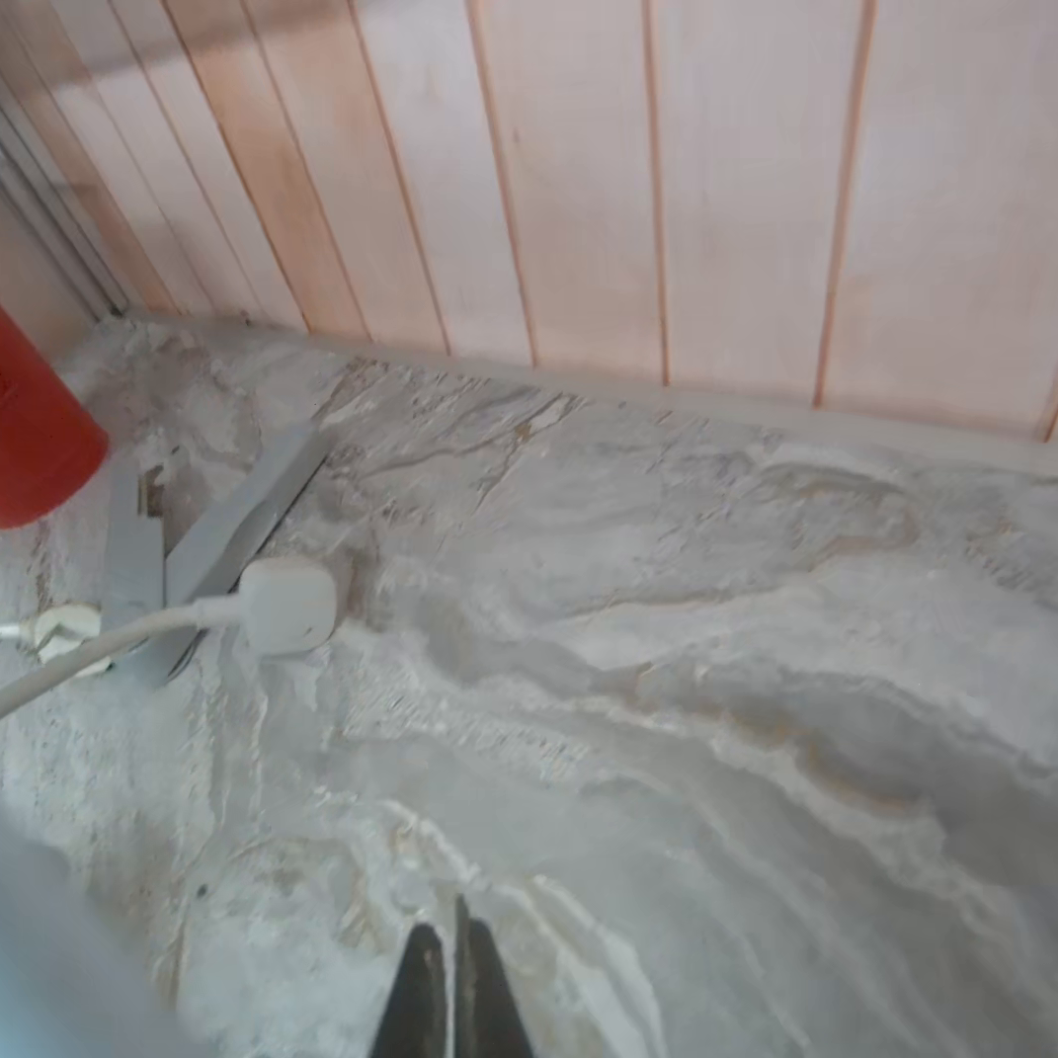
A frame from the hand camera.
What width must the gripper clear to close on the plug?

38 millimeters

